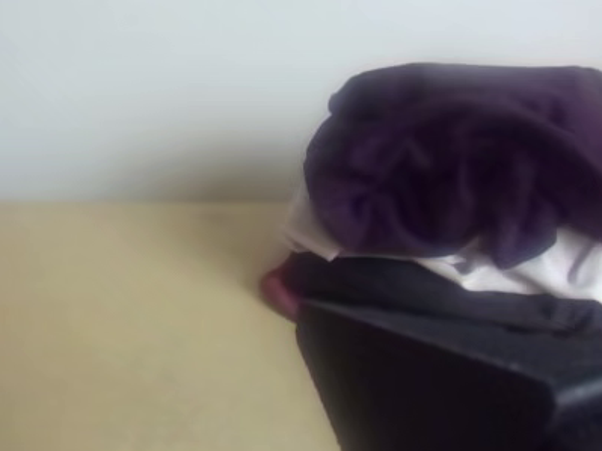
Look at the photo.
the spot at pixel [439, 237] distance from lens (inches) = 12.8
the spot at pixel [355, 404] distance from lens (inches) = 3.5
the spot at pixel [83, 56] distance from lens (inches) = 23.6
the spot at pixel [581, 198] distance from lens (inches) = 11.2
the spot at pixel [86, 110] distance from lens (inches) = 24.8
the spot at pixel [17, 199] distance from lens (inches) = 26.5
